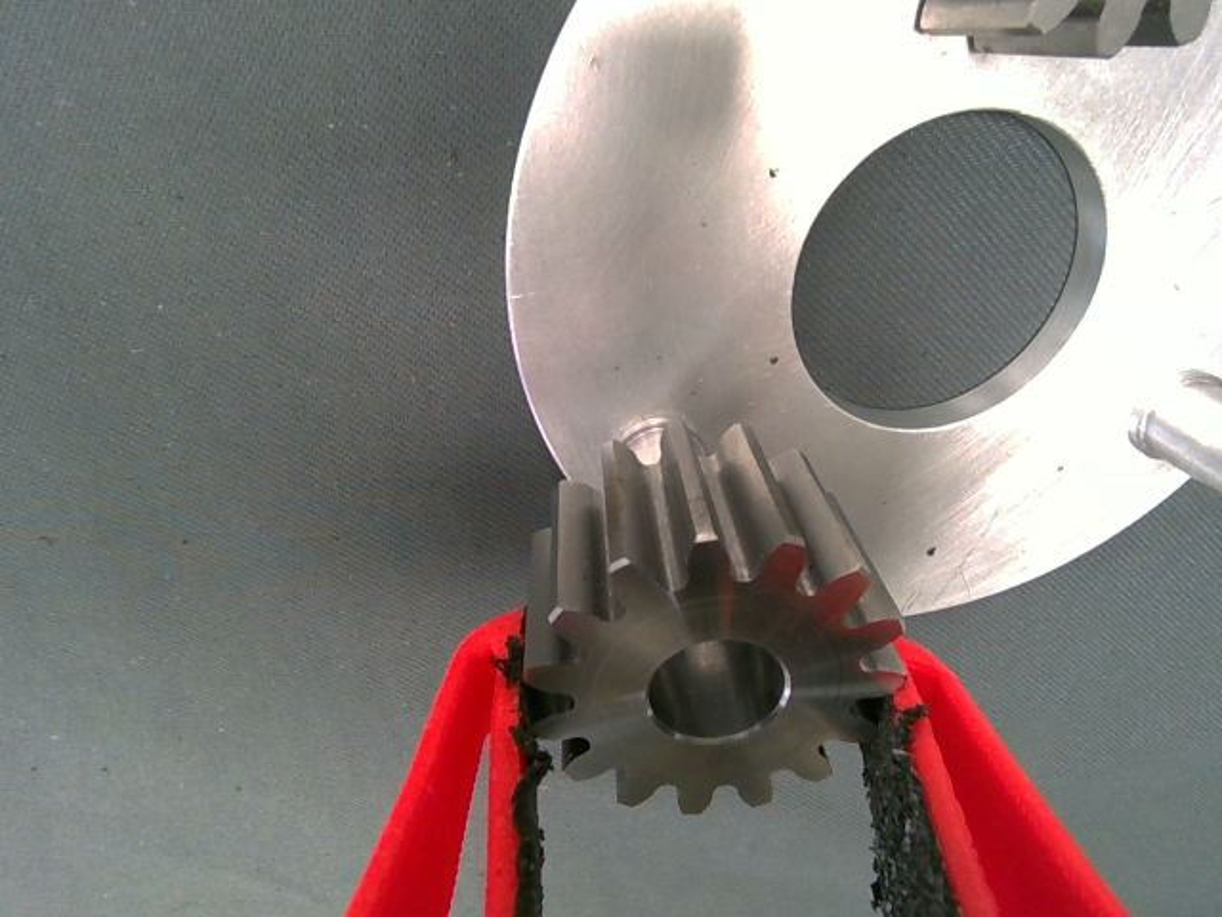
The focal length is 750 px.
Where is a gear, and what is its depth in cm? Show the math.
Position in the image: (711, 635)
Edges: (527, 618), (898, 618)
Apparent span = 898 - 527 = 371 px
Actual span ≈ 3.9 cm
Depth = focal length × actual span / apparent span = 750 × 3.9 / 371 = 7.9 cm
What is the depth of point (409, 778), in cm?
6.9
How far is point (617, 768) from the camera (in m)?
0.087
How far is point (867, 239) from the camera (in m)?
0.117
